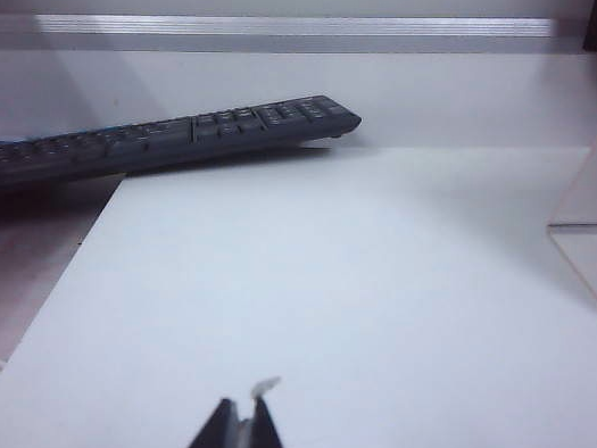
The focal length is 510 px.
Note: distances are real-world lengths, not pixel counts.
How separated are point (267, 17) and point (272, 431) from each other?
20.62 inches

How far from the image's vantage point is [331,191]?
1.398 feet

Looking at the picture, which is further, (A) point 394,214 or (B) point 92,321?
(A) point 394,214

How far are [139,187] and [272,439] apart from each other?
371 millimetres

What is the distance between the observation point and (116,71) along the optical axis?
54.6 cm

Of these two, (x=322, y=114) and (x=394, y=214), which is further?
(x=322, y=114)

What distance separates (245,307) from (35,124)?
0.413 meters

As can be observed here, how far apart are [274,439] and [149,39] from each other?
0.518m

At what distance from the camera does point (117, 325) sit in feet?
0.918

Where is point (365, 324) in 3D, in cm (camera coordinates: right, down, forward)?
(3.7, 5.5, 28.4)

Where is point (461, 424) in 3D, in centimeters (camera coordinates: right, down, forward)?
(7.1, 8.7, 22.8)

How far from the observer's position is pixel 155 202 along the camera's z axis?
403 millimetres

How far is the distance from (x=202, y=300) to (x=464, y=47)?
15.95 inches

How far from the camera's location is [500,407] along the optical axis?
237mm

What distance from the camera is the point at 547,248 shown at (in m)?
0.353

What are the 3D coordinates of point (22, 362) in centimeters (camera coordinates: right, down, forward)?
(-13.6, 6.8, 25.6)

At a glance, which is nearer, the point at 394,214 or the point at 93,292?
the point at 93,292

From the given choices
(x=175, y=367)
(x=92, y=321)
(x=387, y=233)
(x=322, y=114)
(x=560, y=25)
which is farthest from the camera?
(x=560, y=25)

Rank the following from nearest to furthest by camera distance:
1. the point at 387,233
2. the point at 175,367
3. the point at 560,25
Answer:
the point at 175,367
the point at 387,233
the point at 560,25

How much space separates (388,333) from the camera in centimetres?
27.8

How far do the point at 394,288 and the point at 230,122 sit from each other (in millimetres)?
265

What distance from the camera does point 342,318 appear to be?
0.287m

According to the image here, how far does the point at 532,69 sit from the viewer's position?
0.554 m
